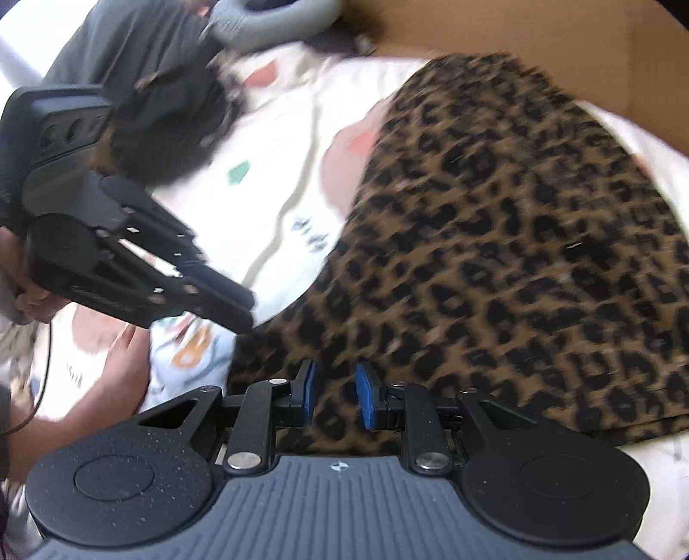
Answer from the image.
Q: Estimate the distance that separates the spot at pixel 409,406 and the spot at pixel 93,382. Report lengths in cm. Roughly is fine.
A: 44 centimeters
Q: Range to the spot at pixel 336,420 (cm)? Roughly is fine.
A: 18 centimeters
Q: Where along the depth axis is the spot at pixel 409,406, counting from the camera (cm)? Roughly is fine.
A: 8 centimeters
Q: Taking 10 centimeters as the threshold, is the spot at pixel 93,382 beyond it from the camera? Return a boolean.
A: true
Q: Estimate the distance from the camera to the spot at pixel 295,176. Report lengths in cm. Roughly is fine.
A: 33 centimeters
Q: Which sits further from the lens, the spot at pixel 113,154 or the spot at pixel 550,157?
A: the spot at pixel 113,154
